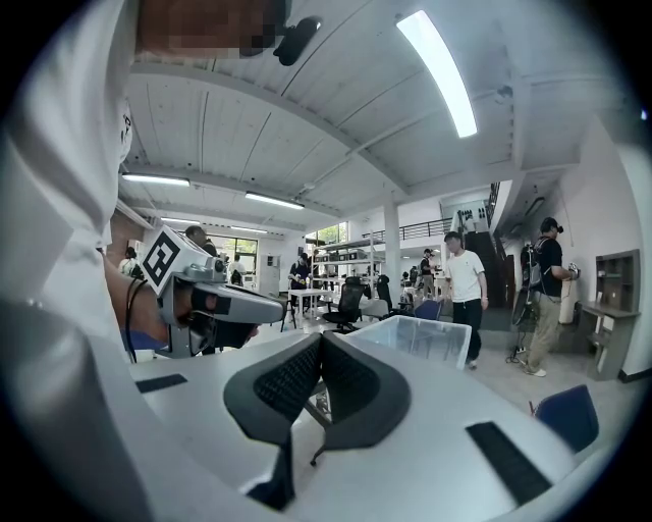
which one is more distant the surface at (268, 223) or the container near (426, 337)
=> The surface at (268, 223)
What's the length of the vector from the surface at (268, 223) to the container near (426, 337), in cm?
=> 493.5 cm
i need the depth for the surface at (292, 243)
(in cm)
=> 620.5 cm
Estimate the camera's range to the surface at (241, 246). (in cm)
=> 520.0 cm
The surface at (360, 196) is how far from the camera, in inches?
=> 129.5 in
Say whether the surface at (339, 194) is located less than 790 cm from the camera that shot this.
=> Yes
